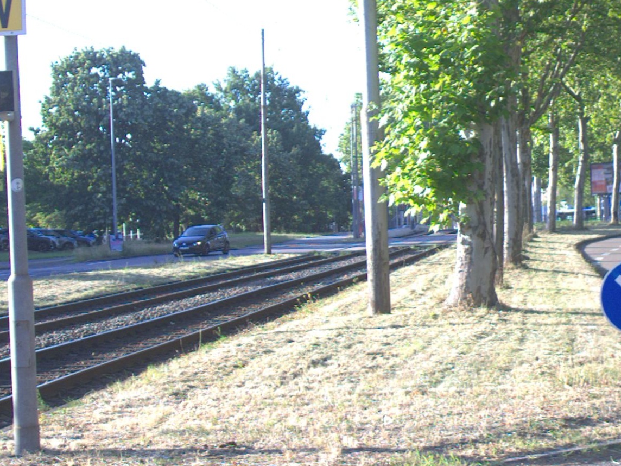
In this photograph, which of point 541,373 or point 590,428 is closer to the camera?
point 590,428

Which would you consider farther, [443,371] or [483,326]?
[483,326]

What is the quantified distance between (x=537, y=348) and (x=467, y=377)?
7.99 ft

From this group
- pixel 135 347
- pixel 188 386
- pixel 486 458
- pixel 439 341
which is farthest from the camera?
pixel 135 347

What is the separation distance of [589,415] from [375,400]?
261 cm

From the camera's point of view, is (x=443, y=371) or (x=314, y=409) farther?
(x=443, y=371)

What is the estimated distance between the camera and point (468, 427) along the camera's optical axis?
12294 millimetres

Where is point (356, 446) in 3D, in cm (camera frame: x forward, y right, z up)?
(1171, 29, -133)

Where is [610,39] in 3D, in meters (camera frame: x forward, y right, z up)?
(79.34, 12.84, 8.22)

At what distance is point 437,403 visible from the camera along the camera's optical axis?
14.5 metres

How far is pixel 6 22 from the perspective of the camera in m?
12.3

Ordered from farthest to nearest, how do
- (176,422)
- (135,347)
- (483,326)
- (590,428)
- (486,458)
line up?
1. (135,347)
2. (483,326)
3. (176,422)
4. (590,428)
5. (486,458)

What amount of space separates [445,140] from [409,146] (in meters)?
0.54

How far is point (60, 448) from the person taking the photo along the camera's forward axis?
12489 mm

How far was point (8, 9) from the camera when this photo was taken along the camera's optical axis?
1233cm

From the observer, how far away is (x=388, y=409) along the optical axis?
14.0 m

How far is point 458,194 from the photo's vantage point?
80.7ft

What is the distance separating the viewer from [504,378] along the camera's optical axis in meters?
16.8

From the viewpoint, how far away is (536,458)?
11.2 m

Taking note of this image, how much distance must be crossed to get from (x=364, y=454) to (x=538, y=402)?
2878 mm

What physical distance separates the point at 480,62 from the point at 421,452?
14249mm

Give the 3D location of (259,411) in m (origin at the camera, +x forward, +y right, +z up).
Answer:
(14.49, -0.40, -1.38)

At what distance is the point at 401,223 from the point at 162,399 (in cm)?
1158
